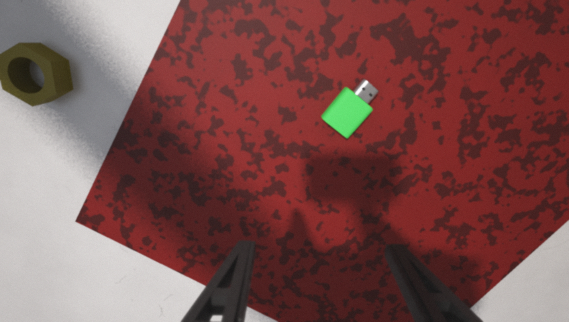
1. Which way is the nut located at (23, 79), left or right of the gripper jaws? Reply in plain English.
Left, as far as I can tell.
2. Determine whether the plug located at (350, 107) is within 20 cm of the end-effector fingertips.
Yes
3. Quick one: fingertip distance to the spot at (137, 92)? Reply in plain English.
roughly 12.9 cm
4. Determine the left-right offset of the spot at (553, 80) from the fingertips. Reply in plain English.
12.5 cm right, roughly.
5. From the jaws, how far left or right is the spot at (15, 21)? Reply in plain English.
About 14.3 cm left, I think.
